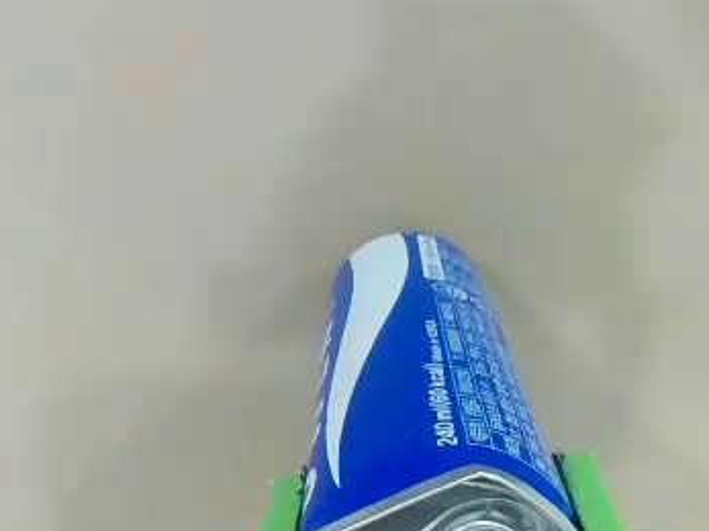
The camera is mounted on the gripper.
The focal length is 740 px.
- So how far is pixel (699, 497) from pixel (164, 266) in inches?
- 9.2 in
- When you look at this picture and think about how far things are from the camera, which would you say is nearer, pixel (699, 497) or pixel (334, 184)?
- pixel (334, 184)
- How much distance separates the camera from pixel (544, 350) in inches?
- 10.2 in
